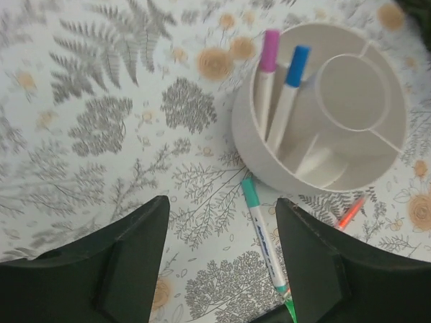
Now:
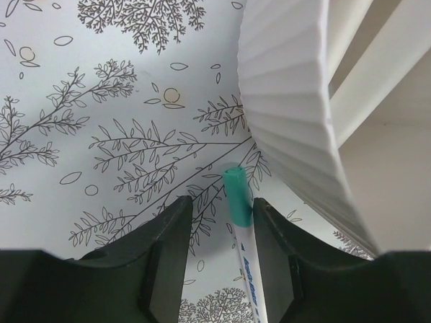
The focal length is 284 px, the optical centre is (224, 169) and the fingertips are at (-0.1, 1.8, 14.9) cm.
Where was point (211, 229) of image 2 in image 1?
[234, 215]
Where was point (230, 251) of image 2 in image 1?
[246, 228]
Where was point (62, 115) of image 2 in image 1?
[160, 164]
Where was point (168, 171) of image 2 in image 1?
[209, 186]
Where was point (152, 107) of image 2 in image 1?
[199, 156]
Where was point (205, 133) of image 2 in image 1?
[224, 166]
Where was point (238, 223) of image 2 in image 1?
[254, 205]
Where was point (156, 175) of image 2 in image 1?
[203, 188]
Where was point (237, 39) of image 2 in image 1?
[231, 125]
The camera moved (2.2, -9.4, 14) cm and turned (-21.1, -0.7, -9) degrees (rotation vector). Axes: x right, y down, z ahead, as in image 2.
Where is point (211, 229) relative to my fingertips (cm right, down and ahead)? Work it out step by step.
In image 1: (234, 215)
Lens distortion: small
With the camera's turn undone = (234, 215) rotated by (21.1, 0.7, 9) degrees = (239, 111)
Disparity in y = 111 − 229 = -118 px
Pixels from centre = 111 − 169 = -58 px
Depth = (focal length × move down − pixels from centre × move ahead) ÷ disparity = (284 × (-9.4) − (-58) × 14) ÷ (-118) = (-2669.6 − (-812)) ÷ (-118) = -1857.6 ÷ (-118) = 15.7 cm
Right of the camera = (x − centre x) × depth ÷ focal length = (211 − 224) × 15.7 ÷ 284 = -0.7 cm
Down from the camera = (y − centre y) × depth ÷ focal length = (229 − 169) × 15.7 ÷ 284 = 3.3 cm
Offset = (right, down, depth) − fingertips = (-0.7, 3.3, 15.7) − (-0.1, 1.8, 14.9) = (-0.6, 1.5, 0.8) cm
Would closing now pinch that exact spot? maybe
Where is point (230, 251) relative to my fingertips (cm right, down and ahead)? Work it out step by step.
In image 1: (246, 228)
Lens distortion: small
With the camera's turn undone = (246, 228) rotated by (21.1, 0.7, 9) degrees = (248, 126)
Disparity in y = 126 − 251 = -125 px
Pixels from centre = 126 − 169 = -43 px
Depth = (focal length × move down − pixels from centre × move ahead) ÷ disparity = (284 × (-9.4) − (-43) × 14) ÷ (-125) = (-2669.6 − (-602)) ÷ (-125) = -2067.6 ÷ (-125) = 16.5 cm
Right of the camera = (x − centre x) × depth ÷ focal length = (230 − 224) × 16.5 ÷ 284 = 0.3 cm
Down from the camera = (y − centre y) × depth ÷ focal length = (251 − 169) × 16.5 ÷ 284 = 4.8 cm
Offset = (right, down, depth) − fingertips = (0.3, 4.8, 16.5) − (-0.1, 1.8, 14.9) = (0.4, 3.0, 1.6) cm
Would closing now pinch that exact spot? no
